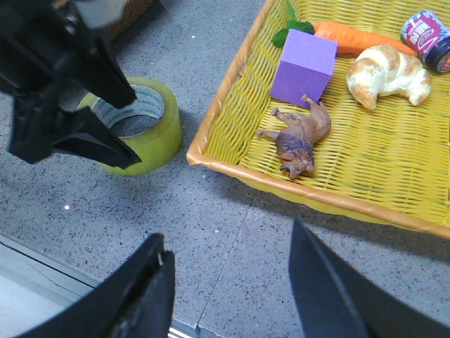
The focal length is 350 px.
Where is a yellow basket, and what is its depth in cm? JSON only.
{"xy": [382, 172], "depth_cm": 37.5}
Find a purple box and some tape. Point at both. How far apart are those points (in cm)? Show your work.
Purple box: pixel (308, 56), depth ≈ 39.6 cm
Tape: pixel (157, 144), depth ≈ 36.8 cm
Offset across the image ≈ 19.5 cm
Depth offset = 39.6 - 36.8 = 2.8 cm
Distance = √(offset across the image² + depth offset²) = √(19.5² + 2.8²) = 19.7 cm
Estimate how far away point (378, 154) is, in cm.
39.1
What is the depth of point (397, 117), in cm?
42.6
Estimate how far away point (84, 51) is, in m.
0.257
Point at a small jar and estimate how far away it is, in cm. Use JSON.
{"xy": [424, 33], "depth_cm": 44.9}
